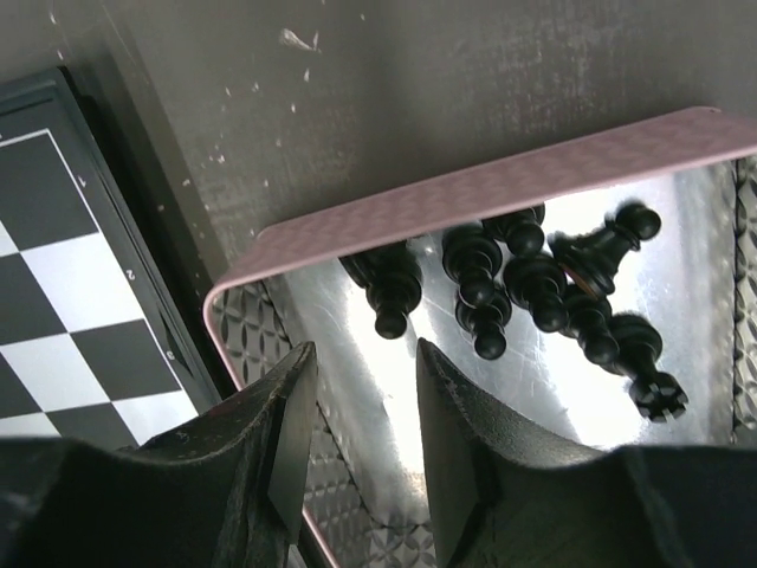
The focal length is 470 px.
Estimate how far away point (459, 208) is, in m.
0.124
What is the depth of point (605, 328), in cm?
15.6
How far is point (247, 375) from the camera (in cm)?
15.8
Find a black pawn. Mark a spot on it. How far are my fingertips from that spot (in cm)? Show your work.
Where the fingertips would meet: at (366, 350), depth ≈ 14.9 cm
Black pawn: at (535, 281), depth ≈ 16.1 cm
Forward = object depth − fingertip depth = 16.1 − 14.9 = 1.2 cm
Right of the fingertips ≈ 5.8 cm
Down from the fingertips ≈ -2.3 cm
Distance = √(forward² + right² + down²) = √(1.2² + 5.8² + (-2.3)²) = 6.4 cm
